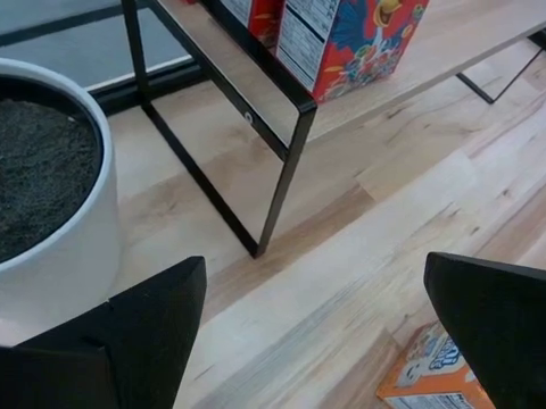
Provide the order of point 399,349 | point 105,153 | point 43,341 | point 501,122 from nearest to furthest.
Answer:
point 43,341, point 105,153, point 399,349, point 501,122

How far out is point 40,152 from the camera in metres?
0.204

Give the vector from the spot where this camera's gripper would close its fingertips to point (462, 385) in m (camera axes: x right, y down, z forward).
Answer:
(0.089, 0.077, 0.084)

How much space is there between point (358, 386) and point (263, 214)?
0.544ft

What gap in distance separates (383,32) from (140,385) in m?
0.200

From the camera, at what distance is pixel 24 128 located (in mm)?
210

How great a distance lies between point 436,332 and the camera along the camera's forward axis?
273mm

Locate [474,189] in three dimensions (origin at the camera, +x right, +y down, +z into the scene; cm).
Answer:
(22.7, -1.7, 40.9)

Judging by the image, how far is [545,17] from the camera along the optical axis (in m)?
0.328

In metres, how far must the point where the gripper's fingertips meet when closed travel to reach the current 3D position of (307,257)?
0.225

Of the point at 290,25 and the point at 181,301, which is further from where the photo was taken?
the point at 290,25

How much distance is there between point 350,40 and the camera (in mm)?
188

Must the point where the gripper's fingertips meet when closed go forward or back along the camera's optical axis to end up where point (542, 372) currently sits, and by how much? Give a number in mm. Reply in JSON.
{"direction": "back", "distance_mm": 45}

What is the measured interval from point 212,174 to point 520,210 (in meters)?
0.342

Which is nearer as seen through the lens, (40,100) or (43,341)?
(43,341)

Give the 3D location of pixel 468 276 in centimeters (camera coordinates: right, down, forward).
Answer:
(4.5, 1.7, 8.4)

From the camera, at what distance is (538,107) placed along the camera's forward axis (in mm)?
511

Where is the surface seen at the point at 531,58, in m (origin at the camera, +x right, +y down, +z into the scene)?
(0.405, -0.229, 0.565)

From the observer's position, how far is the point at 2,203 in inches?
7.32

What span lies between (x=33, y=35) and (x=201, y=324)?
1.750m

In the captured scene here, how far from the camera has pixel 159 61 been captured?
394 mm

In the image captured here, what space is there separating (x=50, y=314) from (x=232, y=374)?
132mm

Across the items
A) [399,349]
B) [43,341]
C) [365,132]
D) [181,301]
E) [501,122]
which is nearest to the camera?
[43,341]

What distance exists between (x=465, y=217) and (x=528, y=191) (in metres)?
0.105

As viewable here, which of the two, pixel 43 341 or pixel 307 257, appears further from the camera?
pixel 307 257

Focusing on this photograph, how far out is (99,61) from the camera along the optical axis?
4.979ft

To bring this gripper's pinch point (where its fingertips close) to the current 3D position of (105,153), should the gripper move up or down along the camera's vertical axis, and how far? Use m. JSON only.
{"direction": "up", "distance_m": 0.046}
